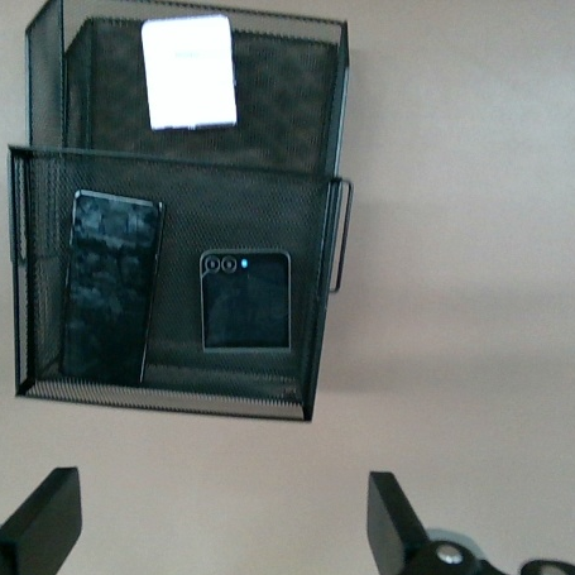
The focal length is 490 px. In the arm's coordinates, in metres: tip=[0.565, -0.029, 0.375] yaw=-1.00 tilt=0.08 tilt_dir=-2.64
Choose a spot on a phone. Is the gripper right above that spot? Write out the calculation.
Phone: at (115, 236)
Where the gripper would land: (246, 322)
Offset right in the image: about -0.102 m
Offset up in the image: about 0.069 m
Image right, in the arm's axes = (cos(yaw), sin(yaw)) = (cos(-1.00), sin(-1.00)) = (0.540, -0.841)
Image up, in the arm's axes = (-sin(yaw), cos(yaw)) = (0.841, 0.540)
Move = offset right * image right + offset up * image up = -0.102 * (0.540, -0.841) + 0.069 * (0.841, 0.540) = (0.003, 0.123) m
Target = tip + move = (0.565, -0.029) + (0.003, 0.123) = (0.568, 0.094) m
Distance to move = sqrt(0.003^2 + 0.123^2) = 0.123 m
Lined up (within 0.02 m)? 0.123 >= 0.02, so no
